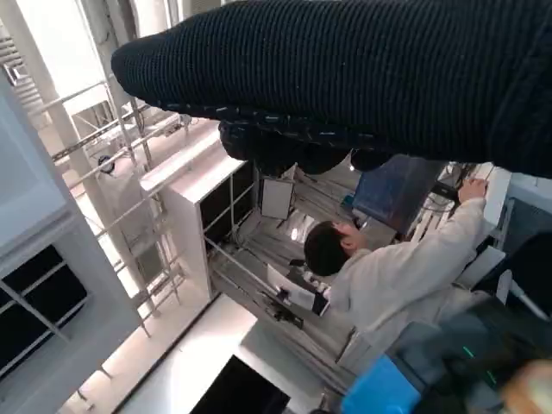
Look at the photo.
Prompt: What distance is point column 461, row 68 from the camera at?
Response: Depth: 5.5 centimeters.

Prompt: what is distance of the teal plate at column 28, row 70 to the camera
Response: I don't see any teal plate in this image.

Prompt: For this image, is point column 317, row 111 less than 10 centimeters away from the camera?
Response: yes

